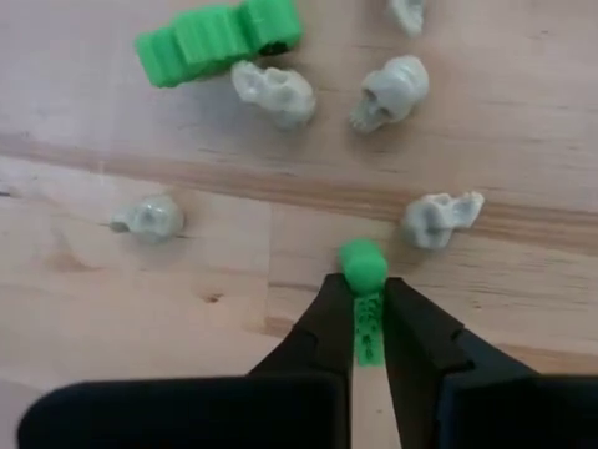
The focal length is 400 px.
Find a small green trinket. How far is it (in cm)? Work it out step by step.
Pixel: (364, 265)
Edge pixels: (360, 240), (381, 364)
Size in the image = sqrt((381 - 360)**2 + (364 - 240)**2) = 126 px
Real size ~ 3.5 cm
Distance = focal length * real size / size in the image = 400 * 3.5 / 126 = 11.1 cm
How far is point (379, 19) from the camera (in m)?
0.087
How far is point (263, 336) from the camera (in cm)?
12.4
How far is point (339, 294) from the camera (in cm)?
9.1
